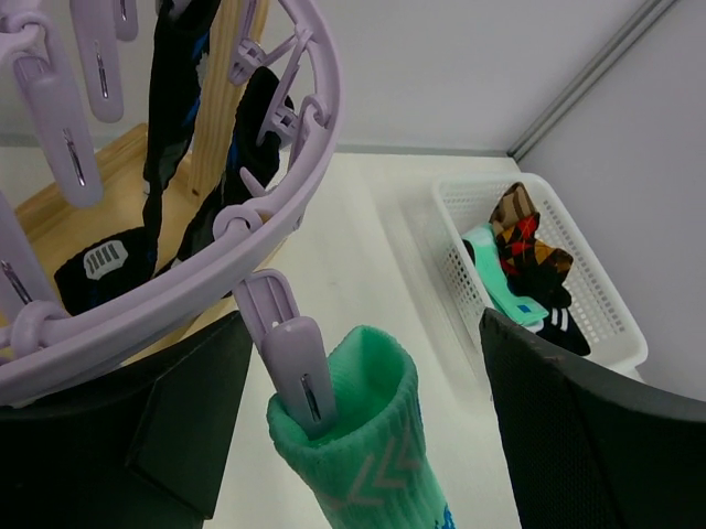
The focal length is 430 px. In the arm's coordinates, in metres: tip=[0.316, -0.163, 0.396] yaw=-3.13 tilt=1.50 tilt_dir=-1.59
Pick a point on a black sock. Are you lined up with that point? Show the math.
Black sock: at (105, 266)
Spot straight below the gripper: (225, 482)
Offset right in the image ≈ -0.165 m
Offset up in the image ≈ 0.189 m
Image right, in the arm's axes = (cos(yaw), sin(yaw)) = (cos(-3.13), sin(-3.13)) = (-1.000, -0.012)
Image up, in the arm's axes = (-sin(yaw), cos(yaw)) = (0.012, -1.000)
Move = offset right · image right + offset up · image up = -0.165 · (-1.000, -0.012) + 0.189 · (0.012, -1.000) = (0.167, -0.187) m
Target = tip + move = (0.316, -0.163) + (0.167, -0.187) = (0.483, -0.350) m
Length of the move = √(0.167² + (-0.187)²) = 0.251 m
Lined up (within 0.02 m)? 0.251 ≥ 0.02, so no
